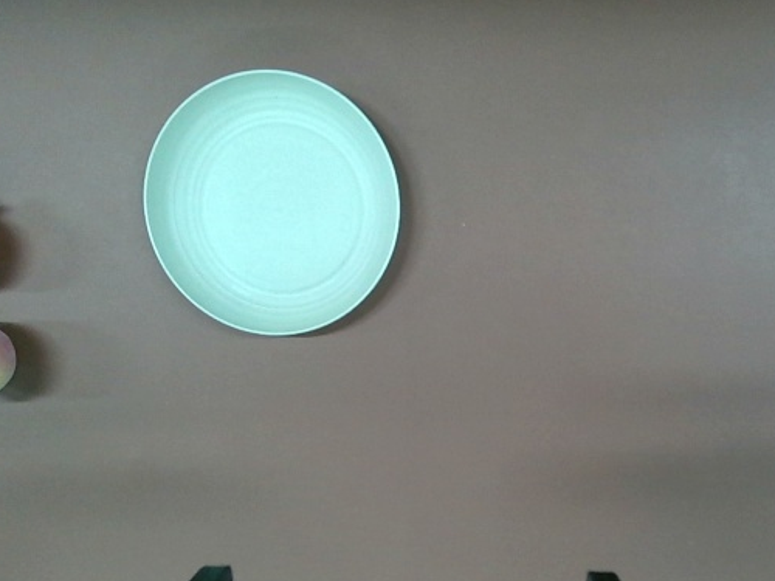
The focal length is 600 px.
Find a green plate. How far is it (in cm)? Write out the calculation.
Location: (273, 191)
Edge pixels: (272, 70), (272, 333)
Span in the image = 333 − 70 = 263 px
Actual span ≈ 22.6 cm
Depth = focal length × actual span ÷ span in the image = 600 × 22.6 ÷ 263 = 51.6 cm
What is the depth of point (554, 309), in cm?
55.3
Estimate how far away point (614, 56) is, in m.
0.518
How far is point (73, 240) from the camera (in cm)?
55.9
